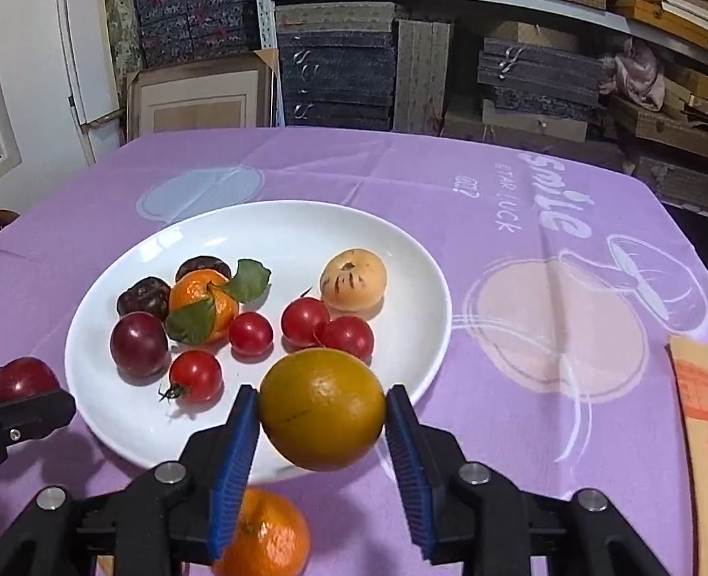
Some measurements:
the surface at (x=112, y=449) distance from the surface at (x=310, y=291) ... 18.2 centimetres
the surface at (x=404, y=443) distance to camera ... 9.5 centimetres
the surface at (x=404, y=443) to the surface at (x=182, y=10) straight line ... 170.0 centimetres
